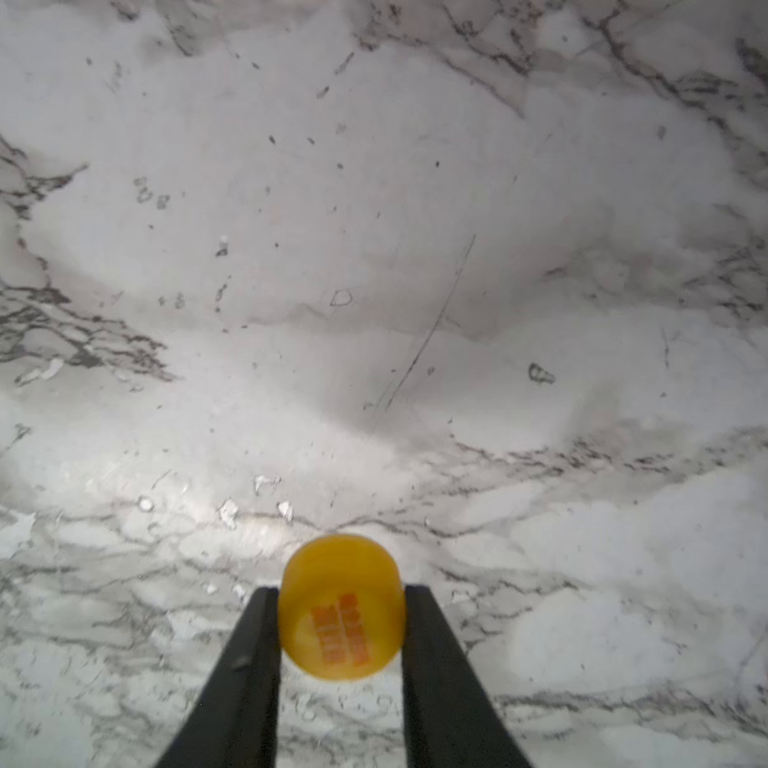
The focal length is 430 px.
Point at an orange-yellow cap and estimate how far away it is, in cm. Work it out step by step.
Location: (343, 590)
Endpoints: (278, 607), (404, 607)
Size in the image = 404 - 278 = 126 px
Real size: about 2.6 cm
Depth = focal length * real size / size in the image = 430 * 2.6 / 126 = 8.9 cm
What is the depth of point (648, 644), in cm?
15.8
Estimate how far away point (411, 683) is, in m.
0.073
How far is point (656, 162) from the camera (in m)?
0.120
